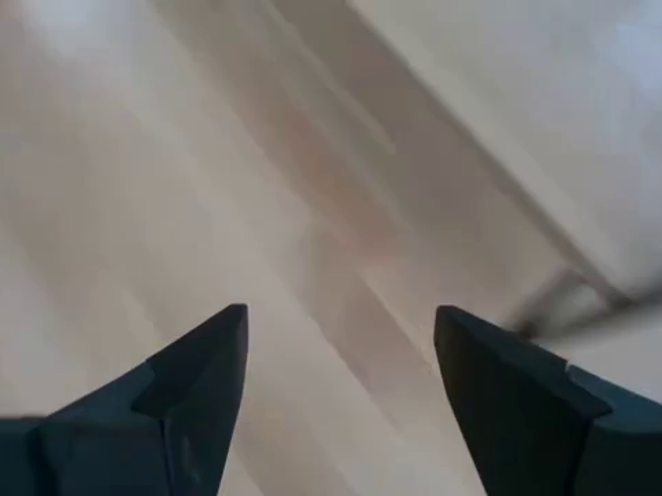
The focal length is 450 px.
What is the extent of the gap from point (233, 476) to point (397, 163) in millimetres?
260

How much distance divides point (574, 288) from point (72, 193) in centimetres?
39.1

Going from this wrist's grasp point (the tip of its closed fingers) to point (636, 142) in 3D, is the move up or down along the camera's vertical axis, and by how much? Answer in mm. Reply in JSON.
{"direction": "up", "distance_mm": 68}

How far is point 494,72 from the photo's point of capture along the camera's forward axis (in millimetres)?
220

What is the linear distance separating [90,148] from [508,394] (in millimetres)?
354

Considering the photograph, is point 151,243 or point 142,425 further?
point 151,243

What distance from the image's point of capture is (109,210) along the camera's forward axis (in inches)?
12.76

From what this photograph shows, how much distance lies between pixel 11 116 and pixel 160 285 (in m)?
0.188

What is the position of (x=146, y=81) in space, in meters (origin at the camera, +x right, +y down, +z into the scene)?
(-0.154, -0.139, 0.360)

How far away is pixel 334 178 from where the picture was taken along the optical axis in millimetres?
354

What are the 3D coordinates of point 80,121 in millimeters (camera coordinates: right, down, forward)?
(-200, -101, 342)

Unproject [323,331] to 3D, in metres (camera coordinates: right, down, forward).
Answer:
(-0.006, 0.059, 0.317)

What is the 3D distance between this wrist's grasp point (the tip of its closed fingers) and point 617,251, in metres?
0.151

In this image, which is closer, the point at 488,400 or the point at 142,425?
the point at 142,425

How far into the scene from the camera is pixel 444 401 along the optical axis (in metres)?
0.313

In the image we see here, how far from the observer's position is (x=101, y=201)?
325 mm

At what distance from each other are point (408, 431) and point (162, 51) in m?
0.361

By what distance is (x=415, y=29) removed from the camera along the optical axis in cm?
22.2

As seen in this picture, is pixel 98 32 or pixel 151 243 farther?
pixel 98 32

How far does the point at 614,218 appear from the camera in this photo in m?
0.203

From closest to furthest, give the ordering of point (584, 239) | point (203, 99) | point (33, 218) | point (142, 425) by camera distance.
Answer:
point (142, 425) → point (584, 239) → point (33, 218) → point (203, 99)

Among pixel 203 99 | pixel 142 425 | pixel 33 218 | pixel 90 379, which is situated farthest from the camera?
pixel 203 99

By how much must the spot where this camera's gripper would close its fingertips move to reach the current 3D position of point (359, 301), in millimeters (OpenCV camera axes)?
(15, 21, 217)

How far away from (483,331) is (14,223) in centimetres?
34.6

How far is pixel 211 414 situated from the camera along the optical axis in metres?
0.074

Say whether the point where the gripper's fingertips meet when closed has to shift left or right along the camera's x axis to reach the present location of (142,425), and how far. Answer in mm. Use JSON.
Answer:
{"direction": "left", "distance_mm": 28}

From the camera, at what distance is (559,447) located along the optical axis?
0.224 ft
